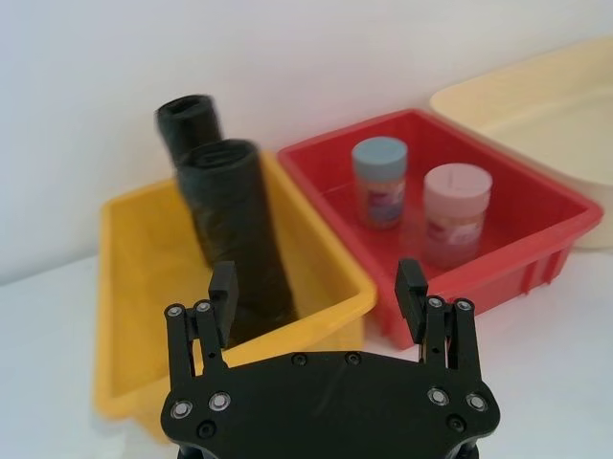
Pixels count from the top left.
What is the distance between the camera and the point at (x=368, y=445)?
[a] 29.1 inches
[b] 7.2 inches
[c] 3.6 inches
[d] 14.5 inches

[c]

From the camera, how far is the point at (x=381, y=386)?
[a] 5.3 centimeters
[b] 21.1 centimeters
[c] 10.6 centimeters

[c]

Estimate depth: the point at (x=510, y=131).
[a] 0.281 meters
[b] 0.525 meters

[b]

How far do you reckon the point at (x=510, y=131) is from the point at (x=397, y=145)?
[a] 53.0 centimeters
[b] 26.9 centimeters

[b]

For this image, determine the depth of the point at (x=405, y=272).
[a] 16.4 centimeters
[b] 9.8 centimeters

[a]

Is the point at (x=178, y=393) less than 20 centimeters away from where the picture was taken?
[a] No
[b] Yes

[b]

